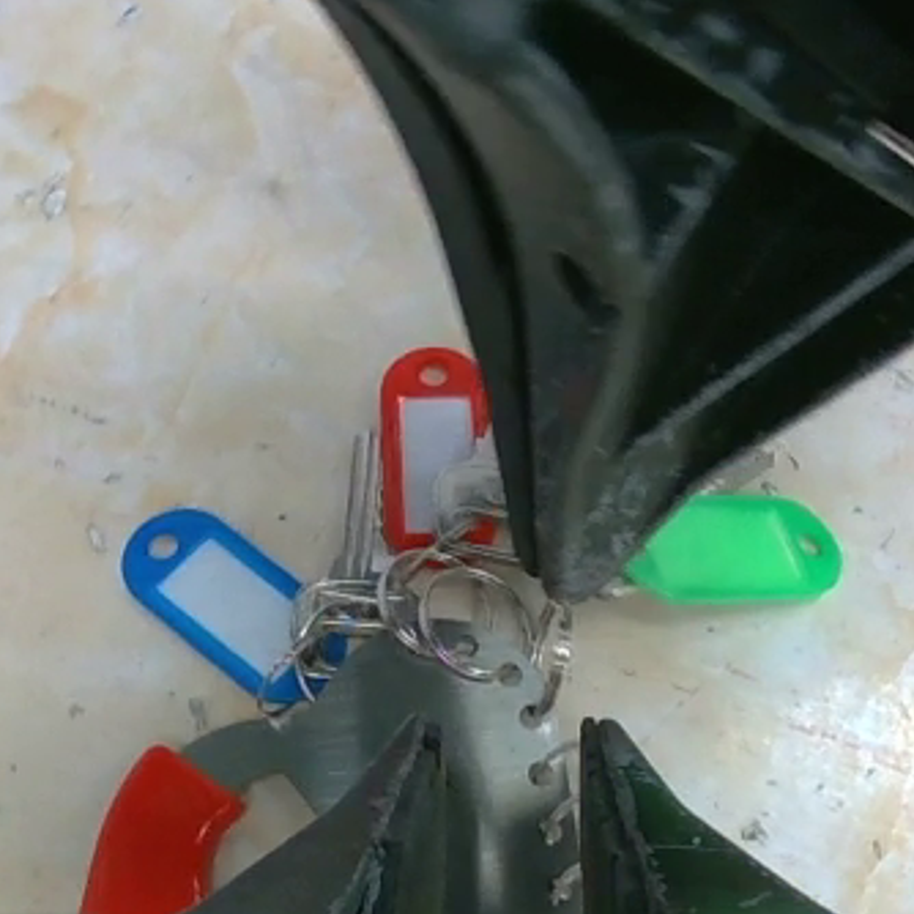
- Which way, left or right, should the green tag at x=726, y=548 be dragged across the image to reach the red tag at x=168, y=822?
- Left.
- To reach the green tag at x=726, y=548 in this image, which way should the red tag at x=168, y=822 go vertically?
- Up.
